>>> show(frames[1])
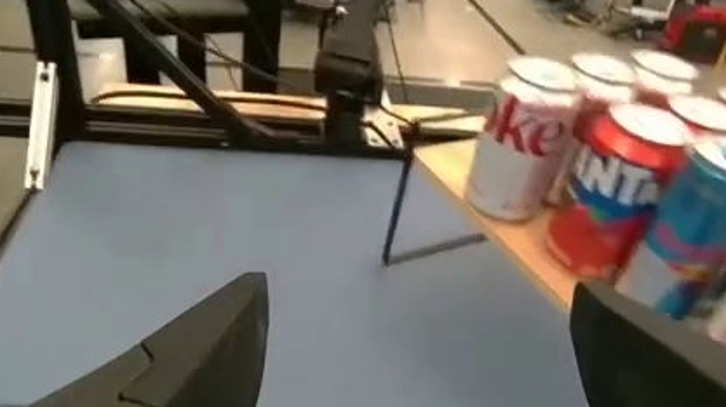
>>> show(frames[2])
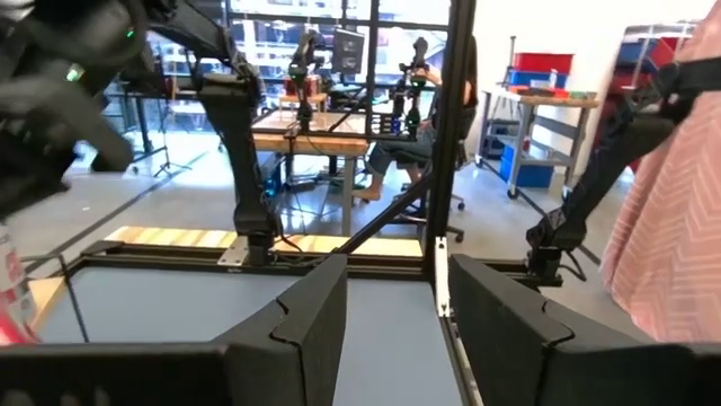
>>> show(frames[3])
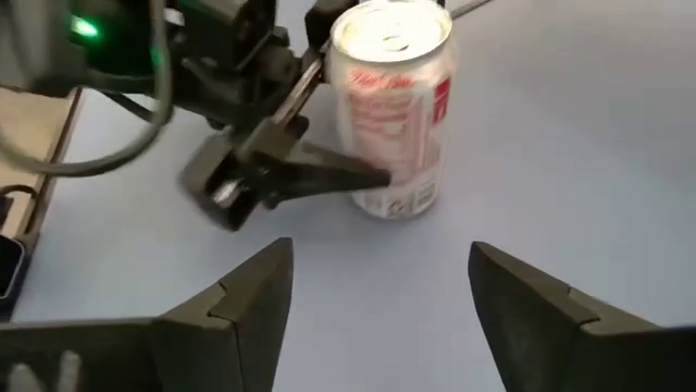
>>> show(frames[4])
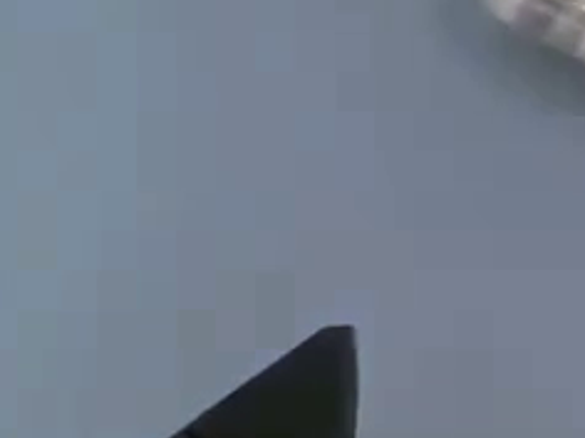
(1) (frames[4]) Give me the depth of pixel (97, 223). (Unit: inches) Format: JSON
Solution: {"answer_in": 10.2}
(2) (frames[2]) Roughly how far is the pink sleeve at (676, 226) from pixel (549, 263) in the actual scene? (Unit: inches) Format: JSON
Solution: {"answer_in": 32.4}
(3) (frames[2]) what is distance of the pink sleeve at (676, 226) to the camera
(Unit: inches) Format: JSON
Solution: {"answer_in": 47.5}
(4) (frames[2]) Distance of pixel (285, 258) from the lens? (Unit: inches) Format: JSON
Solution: {"answer_in": 30.7}
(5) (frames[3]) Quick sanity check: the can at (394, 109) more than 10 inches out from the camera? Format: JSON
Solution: {"answer": false}
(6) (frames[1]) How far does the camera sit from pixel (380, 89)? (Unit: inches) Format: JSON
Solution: {"answer_in": 30.1}
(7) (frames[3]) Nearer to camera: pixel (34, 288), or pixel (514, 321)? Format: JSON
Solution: {"answer": "pixel (514, 321)"}
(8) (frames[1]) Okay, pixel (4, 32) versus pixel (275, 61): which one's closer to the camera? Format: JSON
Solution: {"answer": "pixel (275, 61)"}
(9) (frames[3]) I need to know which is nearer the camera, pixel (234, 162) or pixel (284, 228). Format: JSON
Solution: {"answer": "pixel (234, 162)"}
